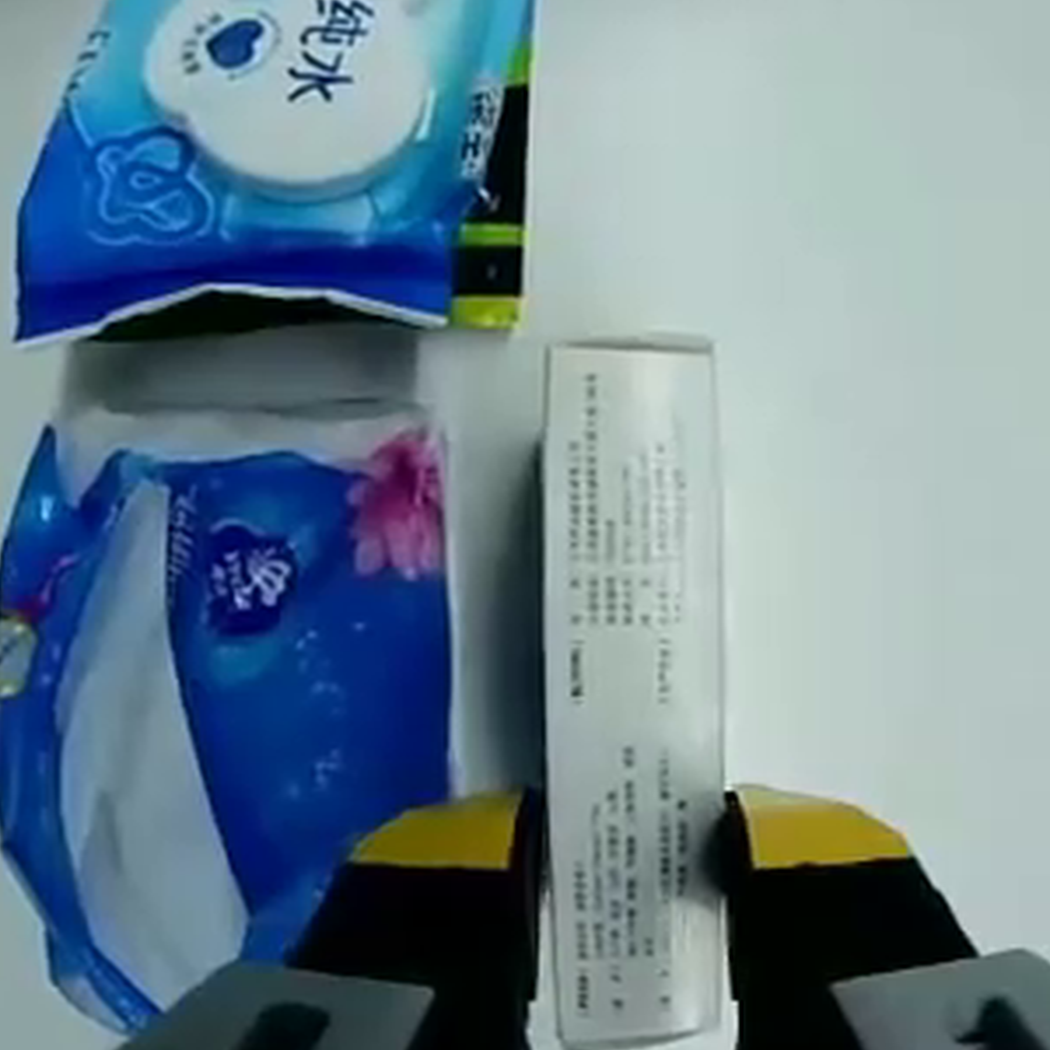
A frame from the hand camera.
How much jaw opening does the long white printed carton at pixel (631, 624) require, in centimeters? 2.7 centimeters.
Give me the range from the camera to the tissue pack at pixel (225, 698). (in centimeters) 9.7 centimeters.
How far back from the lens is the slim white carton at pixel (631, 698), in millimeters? 108 millimeters.
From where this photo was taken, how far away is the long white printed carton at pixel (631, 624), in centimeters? 11.0 centimeters.
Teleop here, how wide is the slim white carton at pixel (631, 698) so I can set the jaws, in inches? 1.1 inches.
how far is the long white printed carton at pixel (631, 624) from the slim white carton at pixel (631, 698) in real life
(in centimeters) 1.1 centimeters.
